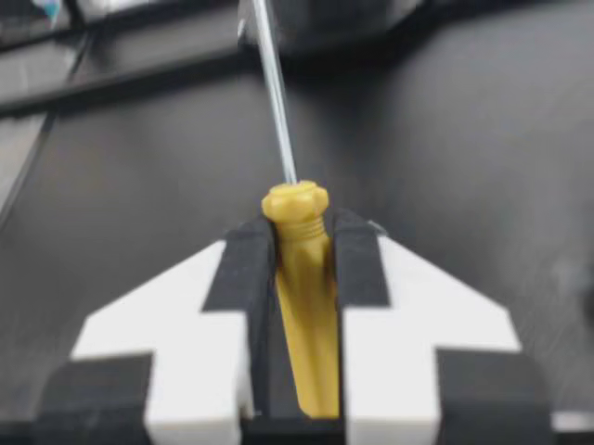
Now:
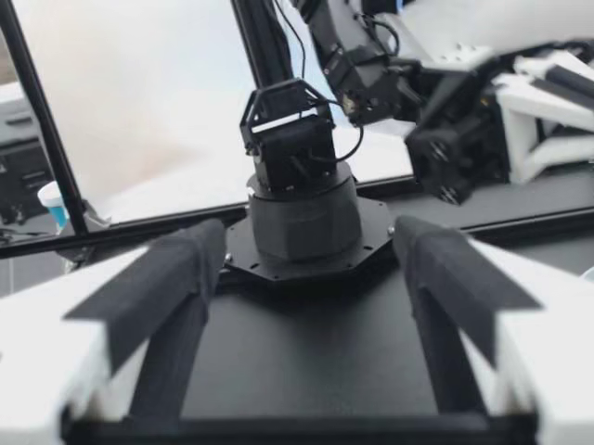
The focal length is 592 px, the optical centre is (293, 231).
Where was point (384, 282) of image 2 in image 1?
[424, 46]
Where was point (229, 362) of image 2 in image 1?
[253, 144]
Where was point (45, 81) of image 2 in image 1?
out of view
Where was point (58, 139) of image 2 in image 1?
out of view
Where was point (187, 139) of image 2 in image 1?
out of view
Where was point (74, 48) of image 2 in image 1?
out of view
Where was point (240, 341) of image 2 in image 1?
[263, 121]
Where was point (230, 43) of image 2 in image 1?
out of view
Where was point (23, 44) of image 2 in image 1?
out of view
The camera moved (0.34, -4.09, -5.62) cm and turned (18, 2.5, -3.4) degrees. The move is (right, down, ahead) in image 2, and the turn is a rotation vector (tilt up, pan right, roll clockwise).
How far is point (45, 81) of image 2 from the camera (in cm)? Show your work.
In image 1: out of view, so can't triangulate
Estimated depth ≈ 76.7 cm
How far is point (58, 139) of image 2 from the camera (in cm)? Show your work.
In image 1: out of view, so can't triangulate
Estimated depth ≈ 79.6 cm
